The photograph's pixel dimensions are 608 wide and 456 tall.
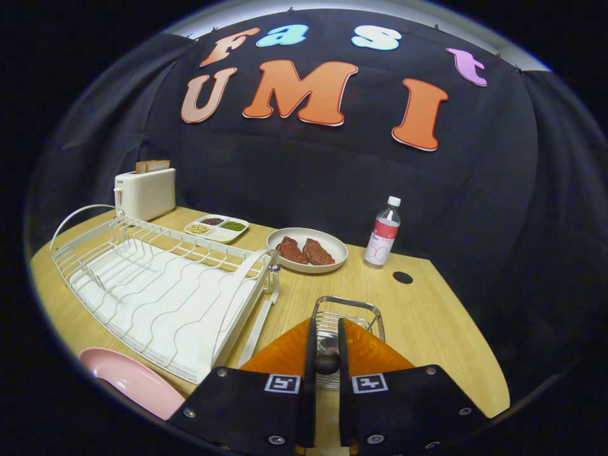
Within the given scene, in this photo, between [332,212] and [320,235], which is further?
[332,212]

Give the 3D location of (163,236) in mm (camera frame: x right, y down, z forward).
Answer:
(-347, 19, 423)

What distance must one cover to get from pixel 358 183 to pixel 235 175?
1.362 ft

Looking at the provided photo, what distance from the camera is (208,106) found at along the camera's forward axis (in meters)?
0.618

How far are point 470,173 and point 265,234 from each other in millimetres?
679

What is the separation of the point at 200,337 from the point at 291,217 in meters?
0.526

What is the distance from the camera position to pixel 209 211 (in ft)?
2.472

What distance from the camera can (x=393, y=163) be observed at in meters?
0.543

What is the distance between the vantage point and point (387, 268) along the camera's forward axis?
478 mm

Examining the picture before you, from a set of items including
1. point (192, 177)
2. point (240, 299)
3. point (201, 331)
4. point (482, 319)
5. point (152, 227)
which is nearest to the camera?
point (201, 331)

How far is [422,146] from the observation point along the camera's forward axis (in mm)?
501

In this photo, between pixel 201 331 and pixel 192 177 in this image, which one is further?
pixel 192 177

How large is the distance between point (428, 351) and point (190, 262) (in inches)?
17.12

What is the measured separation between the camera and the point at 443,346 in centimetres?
21.8

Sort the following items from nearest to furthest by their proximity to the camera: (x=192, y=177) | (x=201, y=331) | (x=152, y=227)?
(x=201, y=331)
(x=152, y=227)
(x=192, y=177)

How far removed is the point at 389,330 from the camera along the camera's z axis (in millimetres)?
263

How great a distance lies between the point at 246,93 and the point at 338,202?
569mm

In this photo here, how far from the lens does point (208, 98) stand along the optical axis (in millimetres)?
608

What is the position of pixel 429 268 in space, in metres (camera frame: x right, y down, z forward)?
(0.363, 0.133, 0.514)

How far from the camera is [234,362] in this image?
177 mm

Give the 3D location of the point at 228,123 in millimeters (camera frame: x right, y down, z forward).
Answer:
(-279, -430, 622)

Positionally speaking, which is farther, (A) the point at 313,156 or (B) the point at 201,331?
(A) the point at 313,156

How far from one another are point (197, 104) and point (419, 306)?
106.4 centimetres
